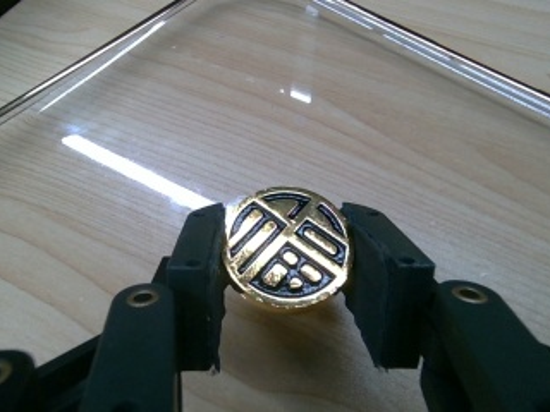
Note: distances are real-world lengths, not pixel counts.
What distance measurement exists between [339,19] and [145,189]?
5.19 inches

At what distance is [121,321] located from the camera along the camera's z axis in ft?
0.19

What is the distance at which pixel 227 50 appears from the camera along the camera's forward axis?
178mm

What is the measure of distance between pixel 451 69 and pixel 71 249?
0.18 meters

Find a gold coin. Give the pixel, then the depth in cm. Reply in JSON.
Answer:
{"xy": [287, 248], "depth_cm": 8.8}

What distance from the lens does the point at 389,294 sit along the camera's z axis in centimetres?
7.3

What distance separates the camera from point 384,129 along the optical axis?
156 mm

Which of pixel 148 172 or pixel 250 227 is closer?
pixel 250 227

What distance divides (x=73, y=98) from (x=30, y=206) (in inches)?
2.19

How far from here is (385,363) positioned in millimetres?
76

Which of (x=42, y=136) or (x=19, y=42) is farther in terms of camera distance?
(x=19, y=42)

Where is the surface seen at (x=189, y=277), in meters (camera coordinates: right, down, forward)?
(-0.016, 0.014, 0.070)

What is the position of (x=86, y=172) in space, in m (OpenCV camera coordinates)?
(-0.074, -0.013, 0.142)

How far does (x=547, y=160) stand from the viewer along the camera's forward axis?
15.1 cm

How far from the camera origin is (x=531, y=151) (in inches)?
6.01

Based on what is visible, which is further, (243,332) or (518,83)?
(518,83)

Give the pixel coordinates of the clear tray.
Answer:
(488,155)

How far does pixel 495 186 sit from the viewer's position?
0.14 m

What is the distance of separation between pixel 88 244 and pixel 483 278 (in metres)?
0.13
